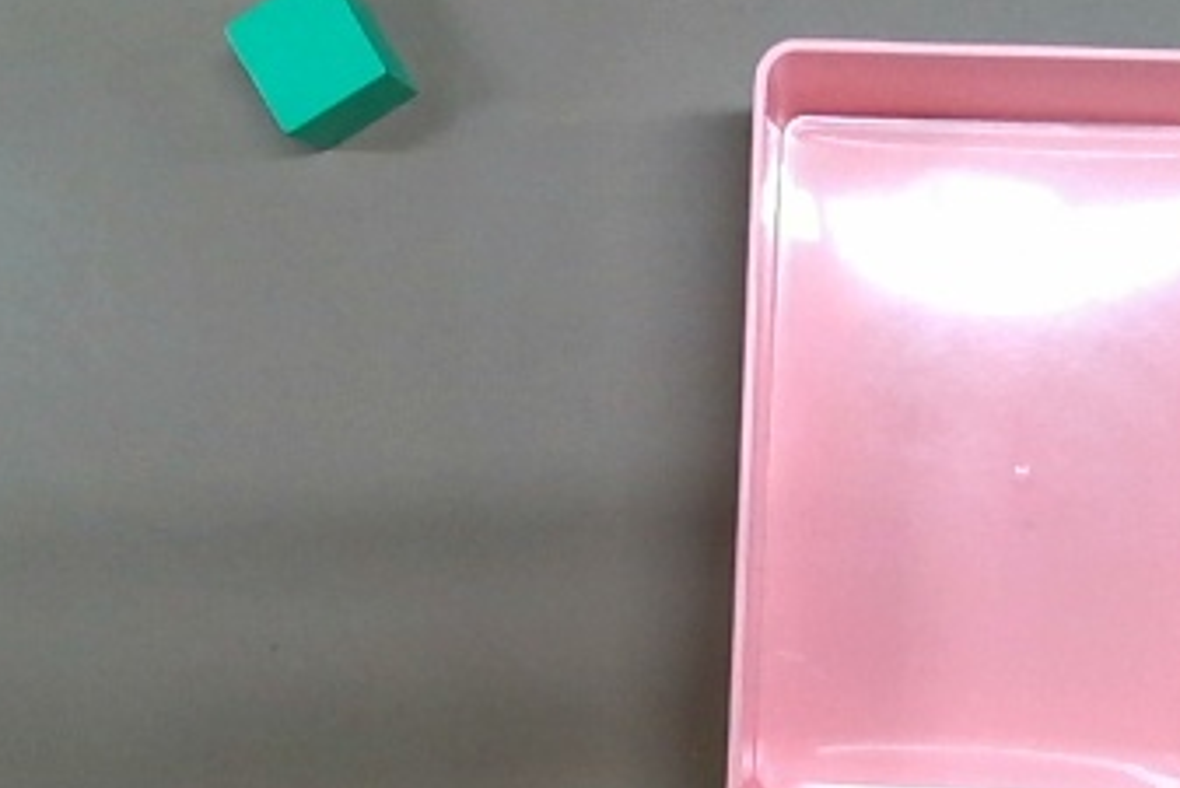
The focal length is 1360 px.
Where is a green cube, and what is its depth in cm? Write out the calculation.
Location: (327, 68)
Edge pixels: (260, 97), (376, 24)
Size in the image = √((376 - 260)² + (97 - 24)²) = 137 px
True size ≈ 5.5 cm
Depth = focal length × true size / size in the image = 1360 × 5.5 / 137 = 54.6 cm
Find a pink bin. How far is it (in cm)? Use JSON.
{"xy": [1087, 302], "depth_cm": 57.8}
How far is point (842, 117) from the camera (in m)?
0.57
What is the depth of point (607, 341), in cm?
59.3
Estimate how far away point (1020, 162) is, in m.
0.57
